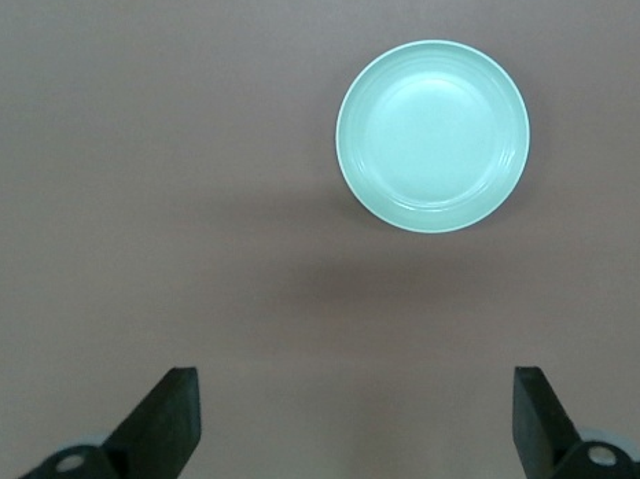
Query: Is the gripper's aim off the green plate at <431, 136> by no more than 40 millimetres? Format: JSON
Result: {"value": false}
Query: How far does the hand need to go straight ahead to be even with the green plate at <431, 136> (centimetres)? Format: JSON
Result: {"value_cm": 40.6}
